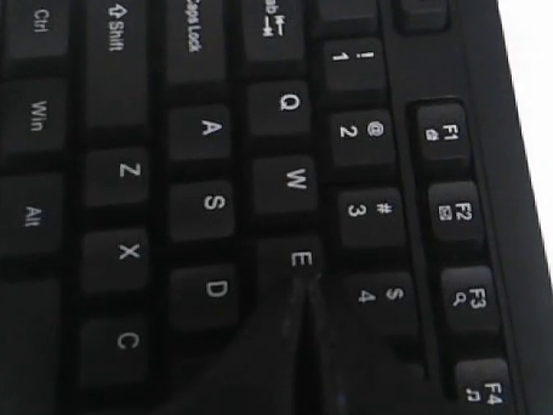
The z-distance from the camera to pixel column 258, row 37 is 145 mm.
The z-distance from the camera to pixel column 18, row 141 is 142 mm.
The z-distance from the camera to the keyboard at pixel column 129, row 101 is 142 mm.
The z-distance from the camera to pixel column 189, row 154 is 139 mm.
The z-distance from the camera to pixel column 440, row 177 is 136 mm.
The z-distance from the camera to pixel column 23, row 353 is 131 mm.
